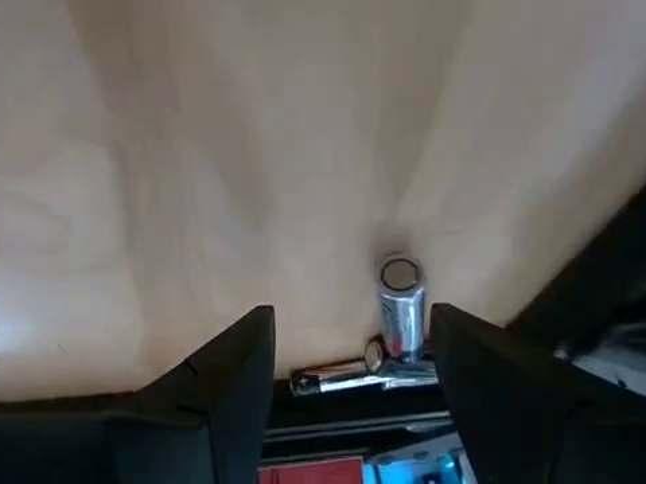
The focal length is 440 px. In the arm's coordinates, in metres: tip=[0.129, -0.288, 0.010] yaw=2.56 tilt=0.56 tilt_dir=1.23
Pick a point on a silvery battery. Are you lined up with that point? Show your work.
Silvery battery: at (400, 308)
Spot straight below the gripper: (340, 270)
Gap right in the picture ≈ 0.015 m
Gap up in the picture ≈ -0.009 m
Picture right, in the arm's axes = (cos(yaw), sin(yaw)) = (cos(2.56), sin(2.56)) = (-0.836, 0.549)
Picture up, in the arm's axes = (-sin(yaw), cos(yaw)) = (-0.549, -0.836)
Move = gap right × picture right + gap up × picture up = 0.015 × (-0.836, 0.549) + (-0.009) × (-0.549, -0.836) = (-0.008, 0.016) m
Target = tip + move = (0.129, -0.288) + (-0.008, 0.016) = (0.121, -0.272) m
Distance to move = √((-0.008)² + 0.016²) = 0.018 m
Lined up (within 0.02 m)? 0.018 < 0.02, so yes
